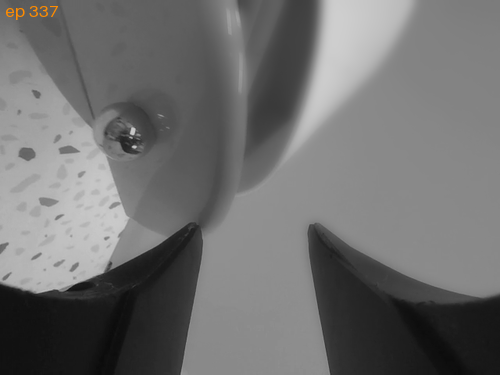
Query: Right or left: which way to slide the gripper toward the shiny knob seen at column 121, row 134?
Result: left
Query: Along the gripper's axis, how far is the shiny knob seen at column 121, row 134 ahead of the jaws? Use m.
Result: 0.015 m
